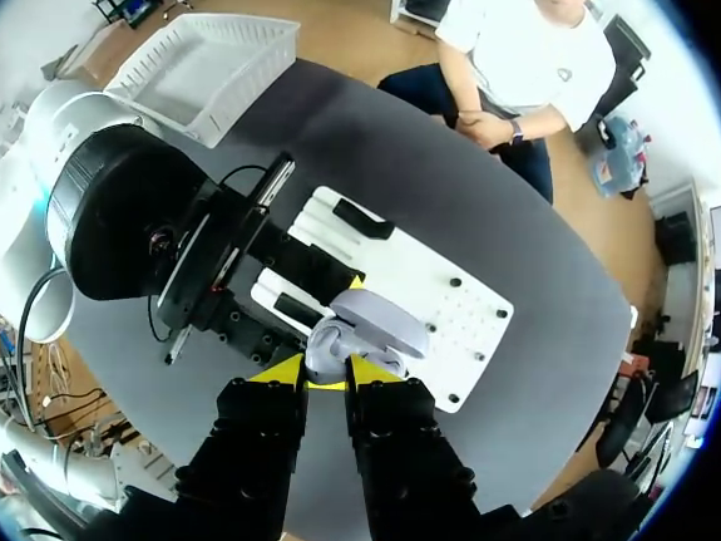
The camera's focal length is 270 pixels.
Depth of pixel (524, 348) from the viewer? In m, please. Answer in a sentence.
In camera coordinates, pixel (524, 348) has a depth of 0.31 m.
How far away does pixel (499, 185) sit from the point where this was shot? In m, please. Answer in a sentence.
In this image, the depth of pixel (499, 185) is roughly 0.33 m.
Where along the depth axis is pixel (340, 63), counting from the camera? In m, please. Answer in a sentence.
The estimated depth of pixel (340, 63) from the camera is 1.20 m.
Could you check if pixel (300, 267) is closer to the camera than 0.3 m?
Yes.
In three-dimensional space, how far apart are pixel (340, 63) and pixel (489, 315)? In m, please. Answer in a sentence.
The distance of pixel (340, 63) from pixel (489, 315) is about 1.56 m.
